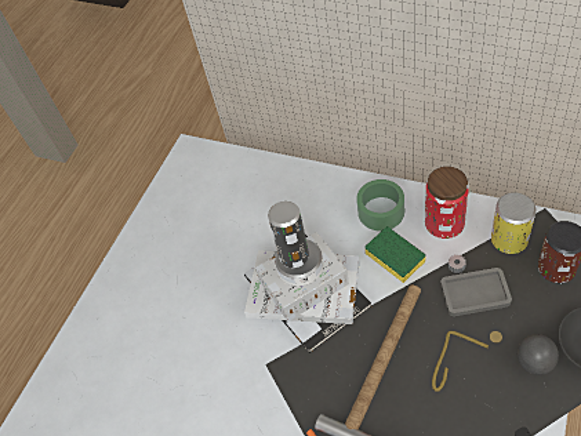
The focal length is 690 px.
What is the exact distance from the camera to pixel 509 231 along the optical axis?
4.141 ft

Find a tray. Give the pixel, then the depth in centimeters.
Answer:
[475,291], 128.5 centimeters

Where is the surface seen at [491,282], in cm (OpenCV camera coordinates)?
(38.6, 12.4, 129.2)

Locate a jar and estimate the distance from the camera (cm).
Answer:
(446,202), 127.3 cm

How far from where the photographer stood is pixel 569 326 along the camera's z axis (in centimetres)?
120.3

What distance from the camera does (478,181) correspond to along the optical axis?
1.662 metres

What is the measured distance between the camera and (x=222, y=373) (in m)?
1.274

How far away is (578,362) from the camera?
1.164 metres

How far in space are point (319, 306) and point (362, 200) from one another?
255mm

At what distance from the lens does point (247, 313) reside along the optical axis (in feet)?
4.273

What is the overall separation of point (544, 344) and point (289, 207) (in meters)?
0.489

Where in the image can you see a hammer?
[370, 384]

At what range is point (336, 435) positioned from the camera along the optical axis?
1.151 m

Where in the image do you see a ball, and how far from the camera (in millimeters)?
[537,355], 1129 millimeters

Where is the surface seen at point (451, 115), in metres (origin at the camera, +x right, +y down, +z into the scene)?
(0.362, -0.230, 1.516)

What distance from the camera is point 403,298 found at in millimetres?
1282
